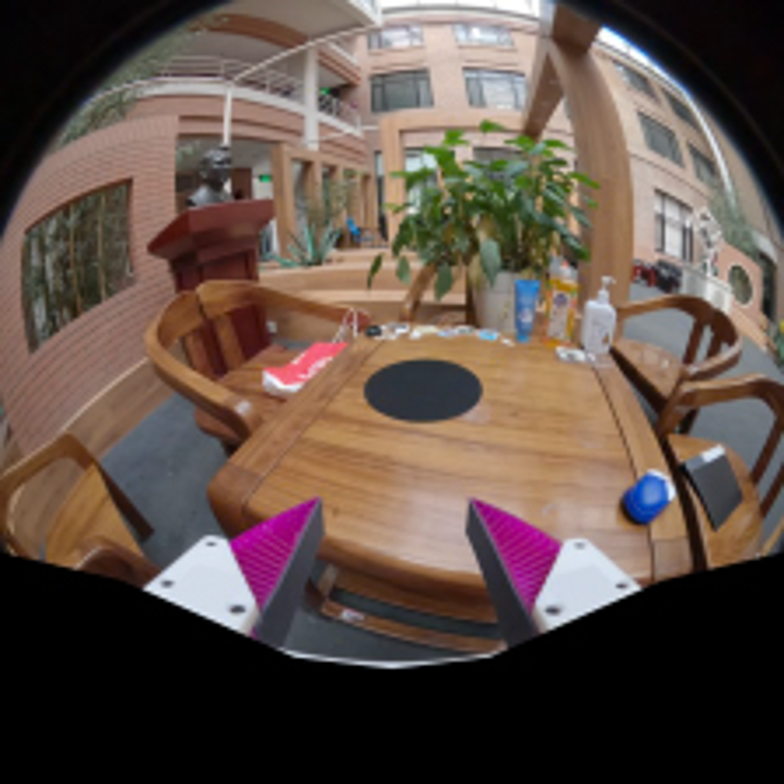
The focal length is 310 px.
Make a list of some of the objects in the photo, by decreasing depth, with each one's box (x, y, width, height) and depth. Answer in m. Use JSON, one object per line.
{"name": "wooden chair", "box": [399, 266, 77, 60], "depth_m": 1.303}
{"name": "wooden podium", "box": [147, 200, 126, 178], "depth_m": 1.152}
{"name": "dark bust statue", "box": [189, 144, 42, 62], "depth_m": 1.065}
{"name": "wooden chair", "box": [144, 280, 210, 172], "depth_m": 0.891}
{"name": "red and white bag", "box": [262, 343, 84, 53], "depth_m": 0.848}
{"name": "blue tube", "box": [514, 280, 25, 63], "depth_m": 0.668}
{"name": "orange bottle", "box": [546, 262, 32, 84], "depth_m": 0.619}
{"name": "white pump bottle", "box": [581, 276, 35, 78], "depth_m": 0.611}
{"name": "round black mat", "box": [364, 360, 119, 60], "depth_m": 0.550}

